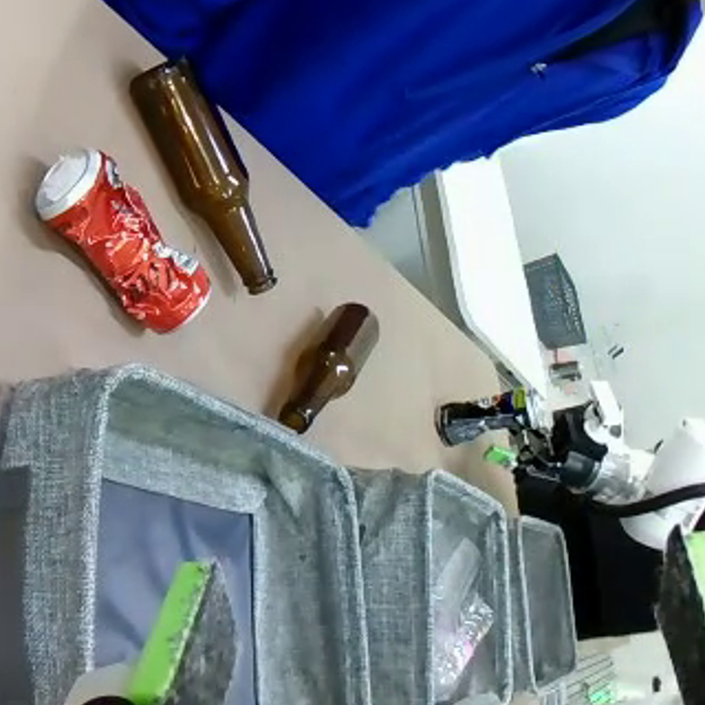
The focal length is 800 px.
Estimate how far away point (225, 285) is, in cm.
63.3
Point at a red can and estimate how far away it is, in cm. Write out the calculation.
Pixel: (124, 239)
Opposite edges: (53, 163), (190, 318)
Span in the image = sqrt((190 - 53)^2 + (318 - 163)^2) = 207 px
True span ≈ 12.9 cm
Depth = focal length * true span / span in the image = 800 * 12.9 / 207 = 49.9 cm
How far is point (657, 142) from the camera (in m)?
2.859
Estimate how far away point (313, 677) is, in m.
0.550
